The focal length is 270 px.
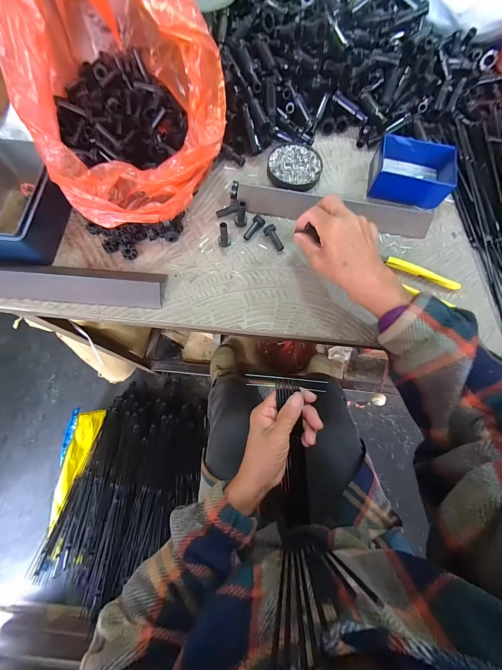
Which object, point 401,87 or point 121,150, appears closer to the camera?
point 121,150

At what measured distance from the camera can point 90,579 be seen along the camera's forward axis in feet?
2.687

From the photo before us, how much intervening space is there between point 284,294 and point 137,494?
0.847m

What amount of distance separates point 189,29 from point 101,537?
1186 mm

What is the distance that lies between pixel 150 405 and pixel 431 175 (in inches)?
40.10

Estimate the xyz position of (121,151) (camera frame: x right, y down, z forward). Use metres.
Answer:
(-0.184, -0.261, 0.384)

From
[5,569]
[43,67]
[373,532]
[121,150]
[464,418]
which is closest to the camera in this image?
[464,418]

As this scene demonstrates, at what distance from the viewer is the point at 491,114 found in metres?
0.443

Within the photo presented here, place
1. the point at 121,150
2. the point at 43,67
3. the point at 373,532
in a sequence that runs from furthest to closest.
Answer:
the point at 373,532, the point at 121,150, the point at 43,67

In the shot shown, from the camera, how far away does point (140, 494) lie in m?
0.855

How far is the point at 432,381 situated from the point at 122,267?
406 mm

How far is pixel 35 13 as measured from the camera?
0.288m

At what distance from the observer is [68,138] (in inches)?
14.62

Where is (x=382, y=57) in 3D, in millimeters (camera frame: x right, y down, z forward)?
(214, -450, 438)

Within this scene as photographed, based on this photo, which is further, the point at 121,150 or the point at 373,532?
the point at 373,532

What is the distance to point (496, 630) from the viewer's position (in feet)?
0.518

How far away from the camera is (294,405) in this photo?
12.19 inches

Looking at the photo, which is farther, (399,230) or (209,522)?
(399,230)

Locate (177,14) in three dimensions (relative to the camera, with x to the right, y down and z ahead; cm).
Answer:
(-7.9, -34.3, 28.9)

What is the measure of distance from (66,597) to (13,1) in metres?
1.437

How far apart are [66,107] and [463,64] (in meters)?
0.652

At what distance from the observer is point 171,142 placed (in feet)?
1.265

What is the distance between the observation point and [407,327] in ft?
0.926
